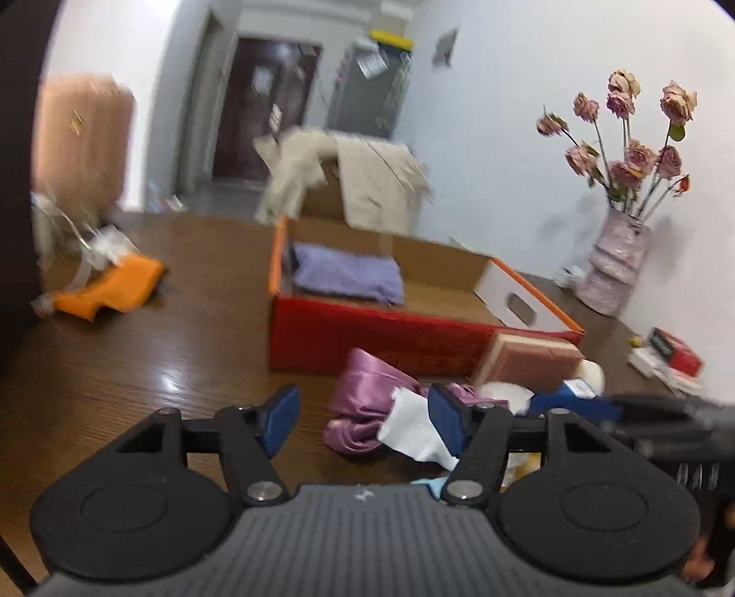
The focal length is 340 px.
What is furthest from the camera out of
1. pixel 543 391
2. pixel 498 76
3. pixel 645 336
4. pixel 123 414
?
pixel 498 76

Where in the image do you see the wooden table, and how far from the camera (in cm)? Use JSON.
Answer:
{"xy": [137, 348], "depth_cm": 24.7}

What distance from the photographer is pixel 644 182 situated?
580mm

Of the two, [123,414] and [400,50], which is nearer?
[123,414]

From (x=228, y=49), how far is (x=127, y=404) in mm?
4762

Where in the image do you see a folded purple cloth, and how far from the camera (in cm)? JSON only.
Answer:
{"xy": [347, 273], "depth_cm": 41.7}

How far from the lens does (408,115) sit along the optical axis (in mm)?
2428

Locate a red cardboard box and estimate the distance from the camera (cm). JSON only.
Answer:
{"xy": [367, 323], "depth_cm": 26.4}

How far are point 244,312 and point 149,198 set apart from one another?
2739 mm

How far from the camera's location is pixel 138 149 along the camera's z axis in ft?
6.585

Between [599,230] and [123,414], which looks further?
[599,230]

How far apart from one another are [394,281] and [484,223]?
109.7 centimetres

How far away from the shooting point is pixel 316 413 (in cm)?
24.8

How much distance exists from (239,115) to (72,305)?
4.589m

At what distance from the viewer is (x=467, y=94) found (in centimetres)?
154.4

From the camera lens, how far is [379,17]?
8.812ft

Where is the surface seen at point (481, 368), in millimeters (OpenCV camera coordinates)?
(102, 56, 290)

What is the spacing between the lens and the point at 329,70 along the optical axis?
371.6 cm

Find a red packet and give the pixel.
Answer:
[675,351]

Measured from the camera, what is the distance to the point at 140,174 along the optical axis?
211.7cm

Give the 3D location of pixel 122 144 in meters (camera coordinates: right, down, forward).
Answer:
(-0.394, -0.262, 0.406)
